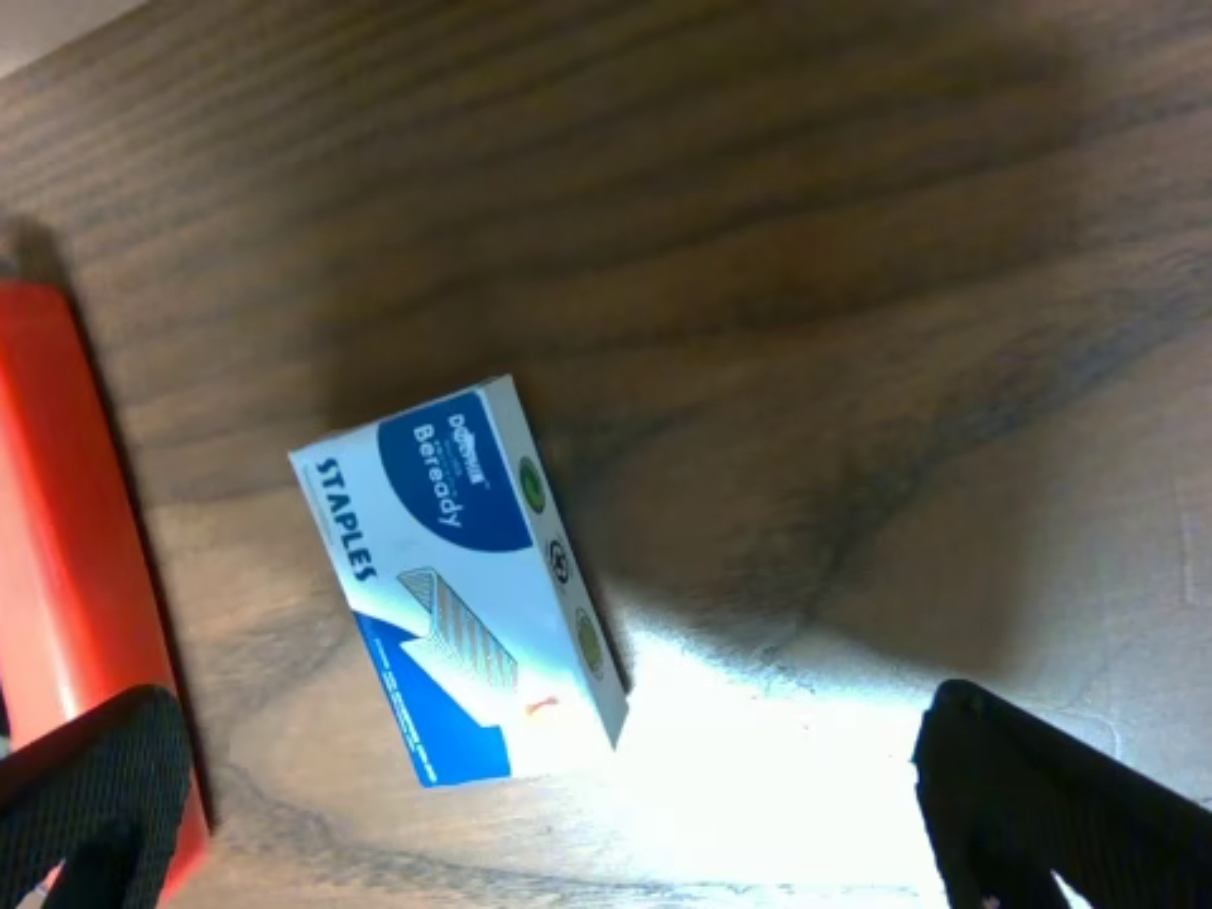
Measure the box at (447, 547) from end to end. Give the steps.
Actual size ≈ 5.0 cm
Edges: (399, 415), (530, 773)
Size in the image = √((530 - 399)² + (773 - 415)²) = 381 px
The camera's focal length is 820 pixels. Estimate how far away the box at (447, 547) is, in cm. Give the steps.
Distance from the camera = focal length × actual size / size in the image = 820 × 5.0 / 381 = 10.8 cm
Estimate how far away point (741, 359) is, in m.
0.106
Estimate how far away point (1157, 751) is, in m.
0.104
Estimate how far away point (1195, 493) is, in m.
0.096
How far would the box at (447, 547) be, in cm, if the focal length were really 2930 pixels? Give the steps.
Distance from the camera = focal length × actual size / size in the image = 2930 × 5.0 / 381 = 38.5 cm
